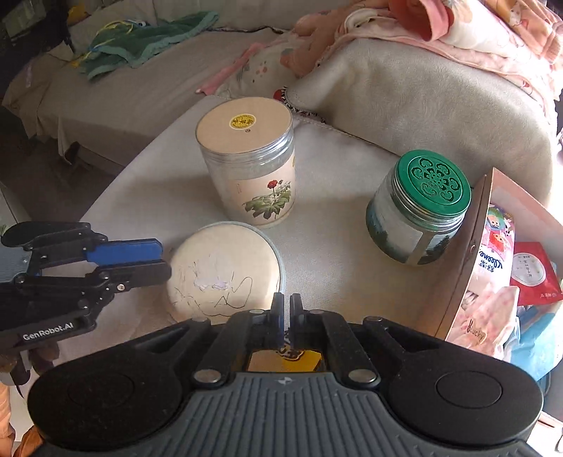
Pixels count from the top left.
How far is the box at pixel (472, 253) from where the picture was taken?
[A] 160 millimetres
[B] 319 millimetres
A

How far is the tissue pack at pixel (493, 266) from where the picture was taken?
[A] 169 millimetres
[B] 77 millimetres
A

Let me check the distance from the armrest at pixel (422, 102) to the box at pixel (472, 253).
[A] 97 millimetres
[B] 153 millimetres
B

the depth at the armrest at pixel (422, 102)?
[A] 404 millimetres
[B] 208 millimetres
B

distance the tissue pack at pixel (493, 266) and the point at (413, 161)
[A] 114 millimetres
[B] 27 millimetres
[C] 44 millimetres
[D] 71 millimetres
A

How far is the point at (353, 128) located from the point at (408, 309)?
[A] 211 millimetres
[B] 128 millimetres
A

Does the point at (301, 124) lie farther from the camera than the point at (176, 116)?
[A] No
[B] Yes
A

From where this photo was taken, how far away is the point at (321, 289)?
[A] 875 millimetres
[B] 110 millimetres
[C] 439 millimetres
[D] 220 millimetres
D

